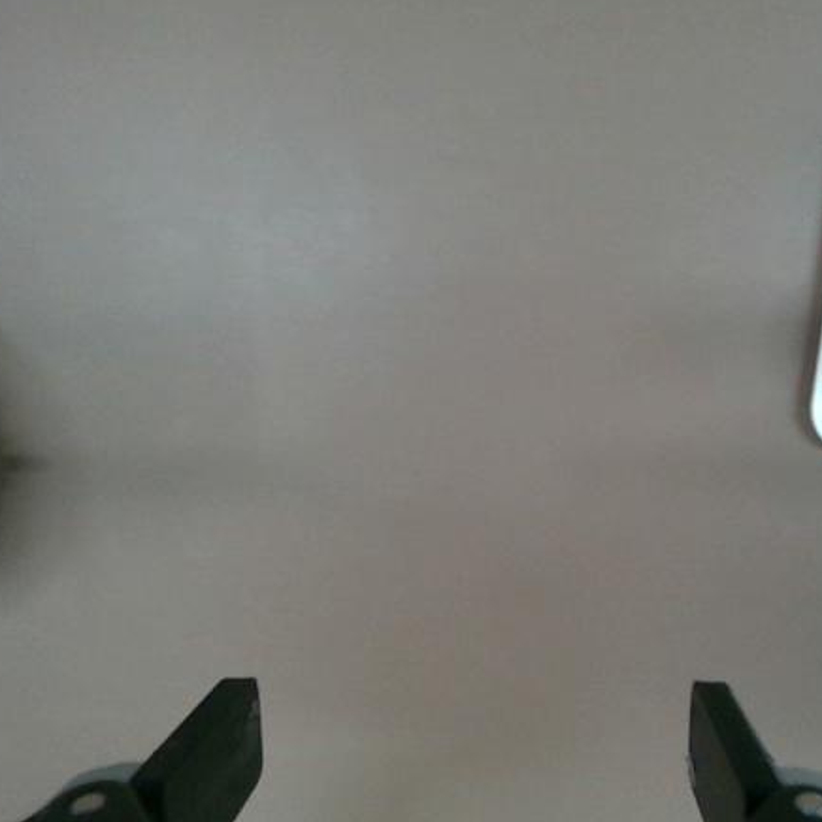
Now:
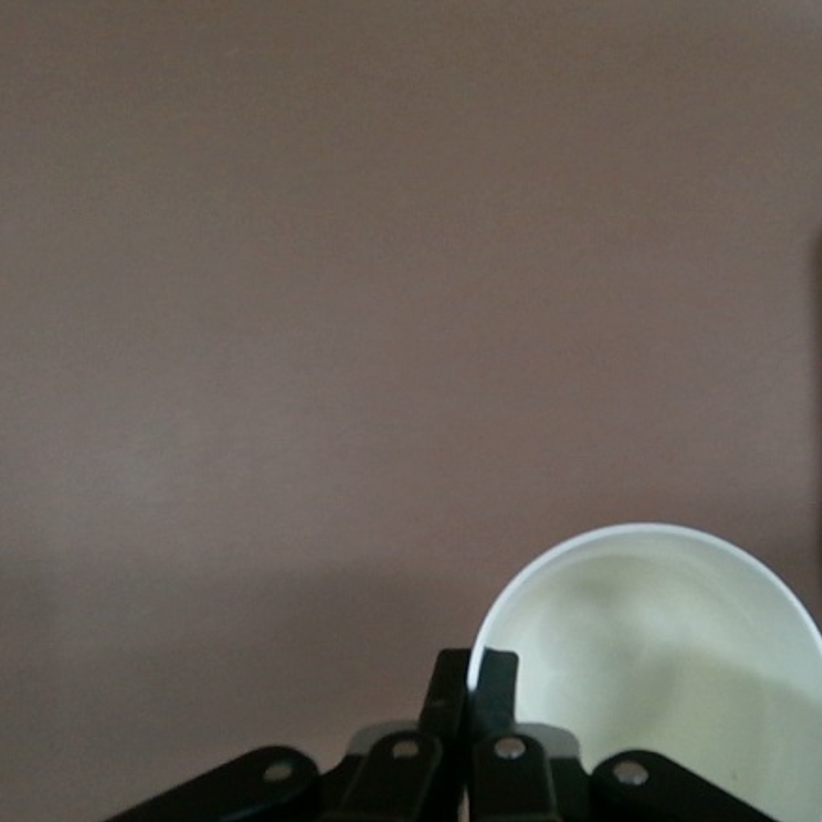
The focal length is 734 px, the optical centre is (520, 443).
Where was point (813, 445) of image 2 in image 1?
[805, 304]
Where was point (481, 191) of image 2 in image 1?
[578, 79]
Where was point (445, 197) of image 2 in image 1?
[550, 82]
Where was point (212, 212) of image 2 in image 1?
[365, 81]
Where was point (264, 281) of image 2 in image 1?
[405, 143]
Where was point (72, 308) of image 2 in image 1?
[259, 154]
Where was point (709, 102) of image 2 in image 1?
[772, 12]
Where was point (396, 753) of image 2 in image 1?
on the gripper
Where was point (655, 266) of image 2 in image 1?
[707, 153]
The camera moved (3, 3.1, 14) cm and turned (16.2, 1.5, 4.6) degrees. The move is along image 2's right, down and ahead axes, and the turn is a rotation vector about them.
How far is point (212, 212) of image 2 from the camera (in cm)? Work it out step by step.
Match in image 1: (365, 81)
Lens distortion: small
Without the rotation = (365, 81) rotated by (-16.2, -1.5, -4.6) degrees = (341, 324)
Disparity in x = 341 - 212 = 129 px
Pixels from centre = 341 - 520 = -179 px
Depth = (focal length · move right - pixels from centre · move ahead) / disparity = (734 · 3 - (-179) · 14) / 129 = (2202 - (-2506)) / 129 = 4708 / 129 = 36.5 cm
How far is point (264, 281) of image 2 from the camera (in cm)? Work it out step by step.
Match in image 1: (405, 143)
Lens distortion: small
Without the rotation = (405, 143) rotated by (-16.2, -1.5, -4.6) degrees = (379, 374)
Disparity in x = 379 - 264 = 115 px
Pixels from centre = 379 - 520 = -141 px
Depth = (focal length · move right - pixels from centre · move ahead) / disparity = (734 · 3 - (-141) · 14) / 115 = (2202 - (-1974)) / 115 = 4176 / 115 = 36.3 cm
